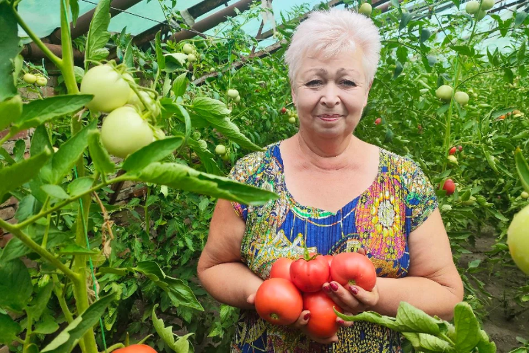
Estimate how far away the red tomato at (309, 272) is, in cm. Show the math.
Edge pixels: (289, 274), (330, 274)
Real span ≈ 8.3 cm
Span in pixels = 330 - 289 = 41 px
Focal length ≈ 430 px
Depth = focal length · real span / span in pixels = 430 · 8.3 / 41 = 87.0 cm
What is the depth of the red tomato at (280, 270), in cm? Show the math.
Edge pixels: (283, 257), (280, 278)
Real span ≈ 4.8 cm
Span in pixels = √((283 - 280)² + (278 - 257)²) = 21 px
Depth = focal length · real span / span in pixels = 430 · 4.8 / 21 = 98.3 cm
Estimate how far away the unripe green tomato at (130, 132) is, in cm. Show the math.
Edge pixels: (102, 145), (146, 120)
Real span ≈ 4.5 cm
Span in pixels = √((146 - 102)² + (145 - 120)²) = 51 px
Depth = focal length · real span / span in pixels = 430 · 4.5 / 51 = 37.9 cm
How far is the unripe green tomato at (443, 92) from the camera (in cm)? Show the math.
Edge pixels: (435, 92), (453, 92)
Real span ≈ 6.6 cm
Span in pixels = 453 - 435 = 18 px
Depth = focal length · real span / span in pixels = 430 · 6.6 / 18 = 157.7 cm
